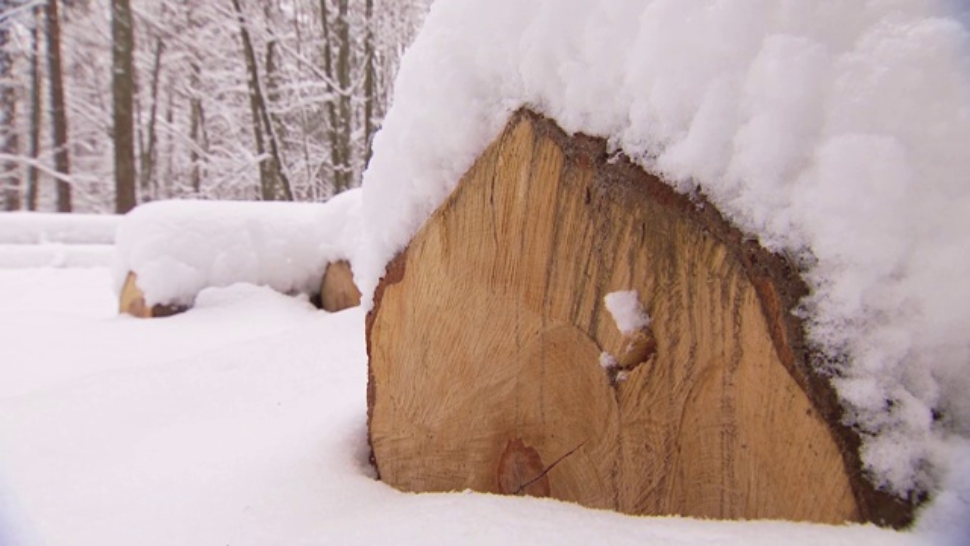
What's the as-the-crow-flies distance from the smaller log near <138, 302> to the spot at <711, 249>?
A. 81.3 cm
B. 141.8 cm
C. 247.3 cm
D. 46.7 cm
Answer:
C.
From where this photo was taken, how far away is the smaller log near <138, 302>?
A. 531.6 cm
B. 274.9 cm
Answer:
B.
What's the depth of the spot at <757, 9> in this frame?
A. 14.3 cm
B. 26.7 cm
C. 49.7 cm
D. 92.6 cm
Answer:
D.
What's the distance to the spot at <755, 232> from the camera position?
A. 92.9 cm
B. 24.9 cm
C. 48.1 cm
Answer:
A.
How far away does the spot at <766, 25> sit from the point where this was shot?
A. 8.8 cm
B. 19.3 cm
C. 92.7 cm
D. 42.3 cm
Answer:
C.
